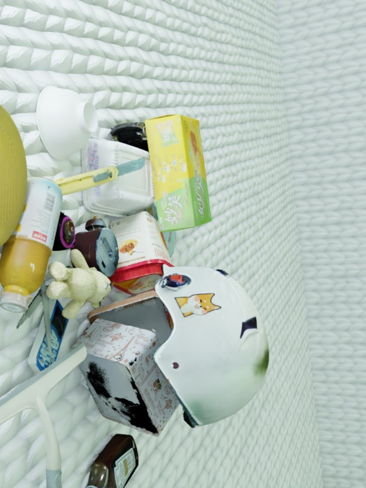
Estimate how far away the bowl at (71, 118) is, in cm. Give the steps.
Opposite edges: (61, 88), (61, 160)
Actual span across the line of sight ≈ 11.5 cm
Span in pixels = 160 − 88 = 72 px
Focal length ≈ 620 px
Depth = focal length × actual span / span in pixels = 620 × 11.5 / 72 = 99.0 cm
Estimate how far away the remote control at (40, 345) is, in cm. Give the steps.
Opposite edges: (57, 300), (40, 371)
Actual span across the line of sight ≈ 10.8 cm
Span in pixels = √((57 − 40)² + (371 − 300)²) = 73 px
Depth = focal length × actual span / span in pixels = 620 × 10.8 / 73 = 91.7 cm
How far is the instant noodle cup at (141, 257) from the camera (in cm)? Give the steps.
Opposite edges: (141, 211), (141, 293)
Actual span across the line of sight ≈ 14.9 cm
Span in pixels = 293 − 211 = 82 px
Depth = focal length × actual span / span in pixels = 620 × 14.9 / 82 = 112.7 cm
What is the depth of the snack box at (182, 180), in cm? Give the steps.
Opposite edges: (170, 115), (185, 229)
Actual span across the line of sight ≈ 21.8 cm
Span in pixels = √((185 − 170)² + (229 − 115)²) = 115 px
Depth = focal length × actual span / span in pixels = 620 × 21.8 / 115 = 117.5 cm
